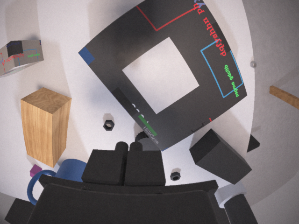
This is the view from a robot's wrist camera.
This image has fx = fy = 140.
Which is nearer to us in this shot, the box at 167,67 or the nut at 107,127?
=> the box
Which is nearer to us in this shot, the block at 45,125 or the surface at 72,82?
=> the block at 45,125
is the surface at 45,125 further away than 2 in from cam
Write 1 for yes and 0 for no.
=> 1
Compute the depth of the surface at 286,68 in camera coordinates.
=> 1031 mm
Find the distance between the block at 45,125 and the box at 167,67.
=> 138 mm
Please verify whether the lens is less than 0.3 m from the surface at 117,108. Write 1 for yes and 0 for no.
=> 1
